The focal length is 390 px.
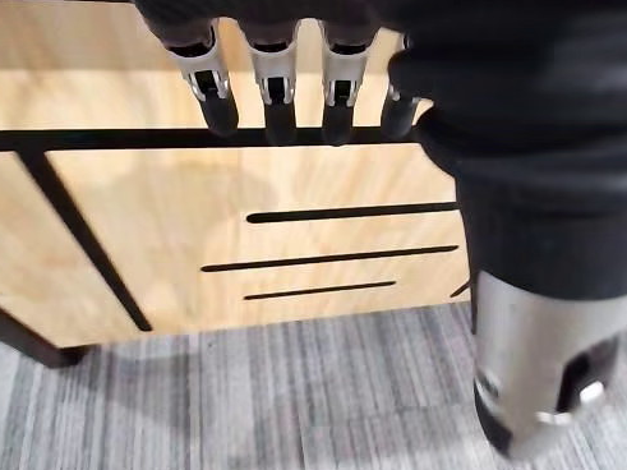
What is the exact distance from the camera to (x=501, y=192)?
58mm

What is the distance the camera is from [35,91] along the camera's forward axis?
0.192 metres

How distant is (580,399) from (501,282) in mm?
24

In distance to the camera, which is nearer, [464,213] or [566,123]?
[566,123]

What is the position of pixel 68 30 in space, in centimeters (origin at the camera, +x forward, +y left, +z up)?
(16.8, 10.6, 8.9)

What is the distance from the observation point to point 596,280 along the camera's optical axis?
0.215 ft

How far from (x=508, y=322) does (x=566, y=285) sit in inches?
0.46

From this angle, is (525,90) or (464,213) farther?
(464,213)

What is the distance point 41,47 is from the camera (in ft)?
0.569

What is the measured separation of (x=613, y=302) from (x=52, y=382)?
97.8 cm

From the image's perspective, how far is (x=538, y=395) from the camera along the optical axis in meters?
0.066

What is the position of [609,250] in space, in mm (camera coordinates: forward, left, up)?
(63, -49, -3)

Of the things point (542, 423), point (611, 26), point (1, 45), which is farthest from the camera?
point (1, 45)

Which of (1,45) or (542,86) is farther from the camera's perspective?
(1,45)

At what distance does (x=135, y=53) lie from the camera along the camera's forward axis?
182 millimetres

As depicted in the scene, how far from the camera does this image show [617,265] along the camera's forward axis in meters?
0.065

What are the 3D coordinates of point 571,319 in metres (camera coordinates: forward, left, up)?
(0.068, -0.046, -0.015)

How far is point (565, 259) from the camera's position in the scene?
0.212 ft

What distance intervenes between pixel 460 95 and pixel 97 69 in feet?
0.628

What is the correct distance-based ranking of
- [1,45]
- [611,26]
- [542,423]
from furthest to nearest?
1. [1,45]
2. [542,423]
3. [611,26]

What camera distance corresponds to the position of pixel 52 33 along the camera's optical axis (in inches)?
6.65
